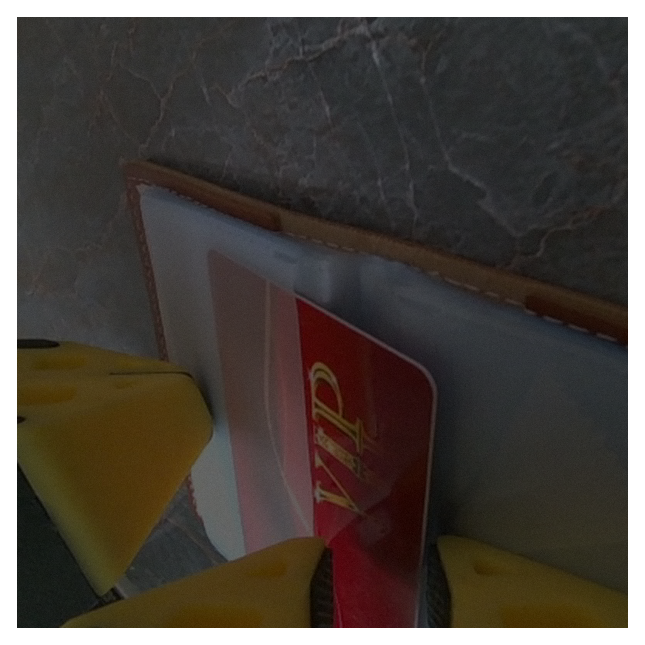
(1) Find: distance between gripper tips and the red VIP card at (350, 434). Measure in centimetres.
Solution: 2.1 centimetres.
